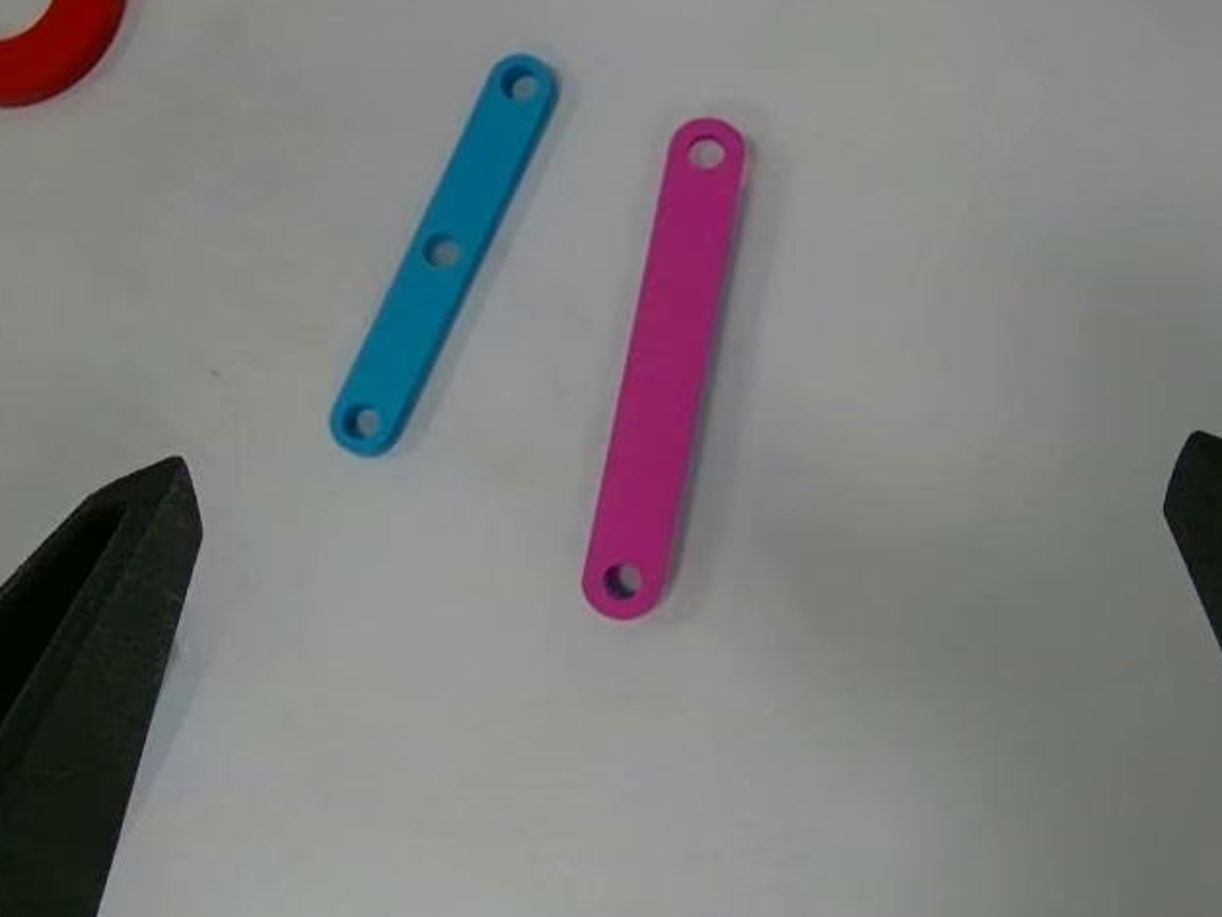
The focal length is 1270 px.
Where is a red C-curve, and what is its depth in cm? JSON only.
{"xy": [10, 71], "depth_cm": 37.0}
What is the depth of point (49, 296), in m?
0.363
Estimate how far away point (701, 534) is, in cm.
32.5
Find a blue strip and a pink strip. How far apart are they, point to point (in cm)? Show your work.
Blue strip: pixel (522, 86), depth: about 35.2 cm
Pink strip: pixel (678, 320), depth: about 32.4 cm
Offset in the image plane: about 8.1 cm
Depth offset = 35.2 - 32.4 = 2.8 cm
Straight-line distance = sqrt(offset in the image plane^2 + depth offset^2) = sqrt(8.1^2 + 2.8^2) = 8.6 cm
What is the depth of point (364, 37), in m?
0.364
